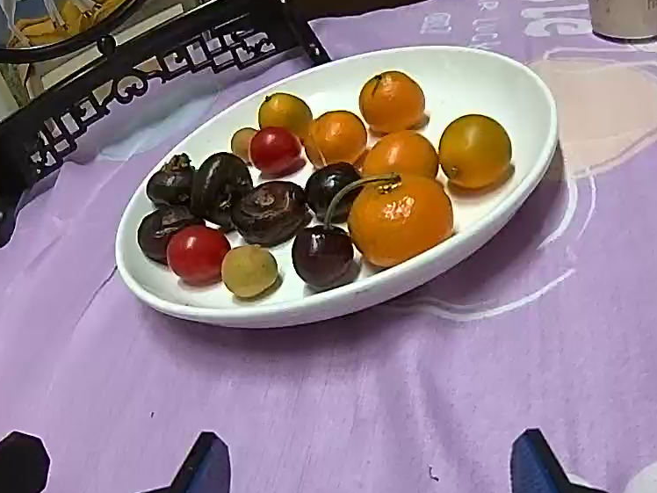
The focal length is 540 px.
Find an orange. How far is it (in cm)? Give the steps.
Position in the image: (403, 219)
Edges: (352, 238), (447, 194)
Span in pixels = √((447 − 352)² + (238 − 194)²) = 105 px
Physical span ≈ 4.3 cm
Distance = focal length × physical span ÷ span in pixels = 540 × 4.3 ÷ 105 = 22.1 cm
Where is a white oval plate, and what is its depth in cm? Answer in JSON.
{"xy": [461, 80], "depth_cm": 33.0}
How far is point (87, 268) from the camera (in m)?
0.347
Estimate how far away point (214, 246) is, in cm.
26.2
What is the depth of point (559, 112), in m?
0.302
